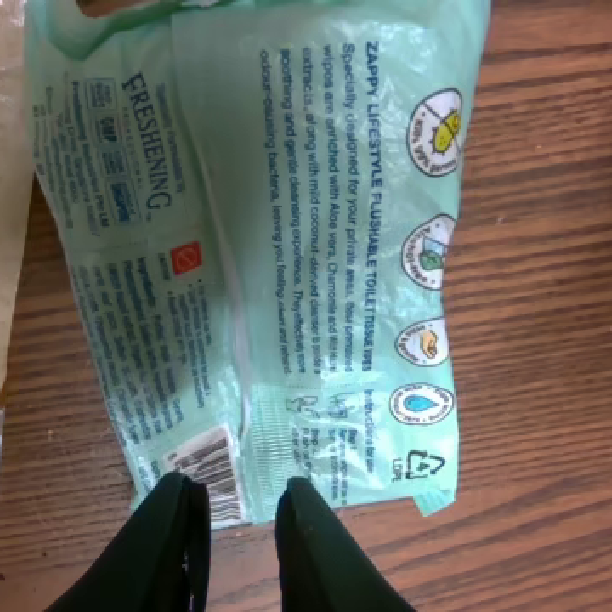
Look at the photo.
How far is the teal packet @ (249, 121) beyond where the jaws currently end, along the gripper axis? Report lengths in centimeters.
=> 1.3 centimetres
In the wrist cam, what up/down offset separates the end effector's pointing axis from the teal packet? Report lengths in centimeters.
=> up: 6.1 centimetres
